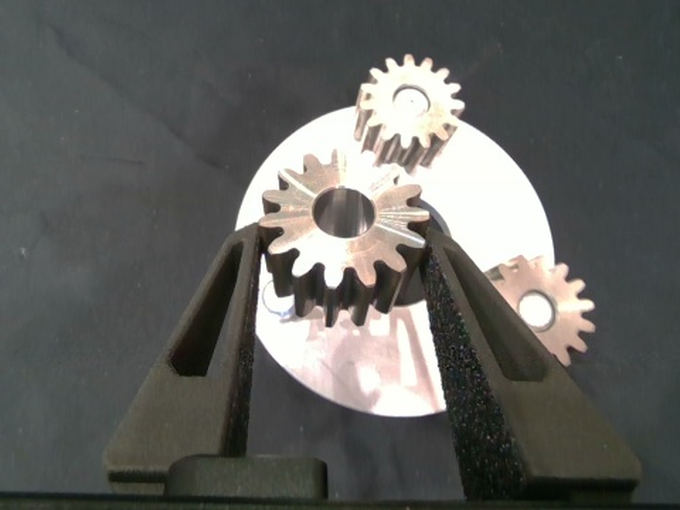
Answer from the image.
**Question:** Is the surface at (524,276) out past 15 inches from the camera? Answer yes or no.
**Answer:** no

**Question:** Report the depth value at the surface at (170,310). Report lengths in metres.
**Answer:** 0.191 metres

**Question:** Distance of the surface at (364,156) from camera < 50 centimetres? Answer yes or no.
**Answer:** yes

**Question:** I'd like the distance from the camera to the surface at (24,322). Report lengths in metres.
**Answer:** 0.183 metres

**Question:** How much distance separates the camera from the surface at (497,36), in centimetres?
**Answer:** 23.8 centimetres

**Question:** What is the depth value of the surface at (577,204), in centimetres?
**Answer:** 22.2 centimetres

